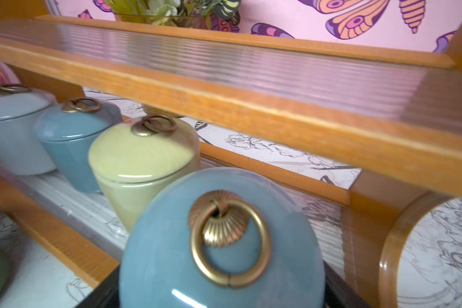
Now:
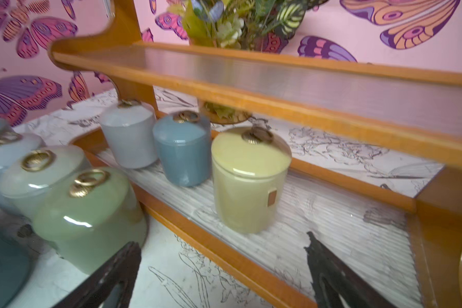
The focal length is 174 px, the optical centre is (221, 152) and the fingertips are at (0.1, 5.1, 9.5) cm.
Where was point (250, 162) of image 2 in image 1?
[133, 160]
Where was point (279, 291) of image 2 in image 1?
out of view
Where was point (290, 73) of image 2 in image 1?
[206, 49]
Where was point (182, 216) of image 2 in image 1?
[77, 234]
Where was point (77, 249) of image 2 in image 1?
out of view
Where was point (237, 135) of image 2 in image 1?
[127, 127]
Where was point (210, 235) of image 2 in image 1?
[108, 255]
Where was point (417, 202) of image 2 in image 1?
[351, 194]
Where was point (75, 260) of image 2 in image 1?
out of view
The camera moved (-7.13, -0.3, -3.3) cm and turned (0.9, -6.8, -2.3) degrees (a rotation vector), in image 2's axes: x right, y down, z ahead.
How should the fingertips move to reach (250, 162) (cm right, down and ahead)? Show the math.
Match in image 1: (133, 160)
Lens distortion: small
Corrected for the turn = (133, 160) rotated by (-0.9, 6.8, 2.3) degrees = (157, 159)
Parallax in x = 157 − 250 = -93 px
Pixels from centre = 157 − 221 = -64 px
Depth = (focal length × move right − pixels from centre × move ahead) / parallax = (174 × (-7.13) − (-64) × (-3.3)) / (-93) = (-1240.62 − 211.2) / (-93) = -1451.82 / (-93) = 15.6 cm
Right of the camera = (x − centre x) × depth / focal length = (250 − 221) × 15.6 / 174 = 2.6 cm
Down from the camera = (y − centre y) × depth / focal length = (162 − 152) × 15.6 / 174 = 0.9 cm
From the fingertips = (right, down, depth) − fingertips = (2.6, 0.9, 15.6) − (0.1, 5.1, 9.5) = (2.5, -4.2, 6.1) cm
Between the fingers? no
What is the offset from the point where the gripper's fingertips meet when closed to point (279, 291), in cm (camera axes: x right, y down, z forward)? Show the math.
Match in image 1: out of view, so can't triangulate
Estimated depth ≈ 15.4 cm
Right of the camera ≈ 5.1 cm
Down from the camera ≈ 11.5 cm
From the fingertips = (right, down, depth) − fingertips = (5.1, 11.5, 15.4) − (0.1, 5.1, 9.5) = (5.0, 6.4, 5.9) cm
Between the fingers? no
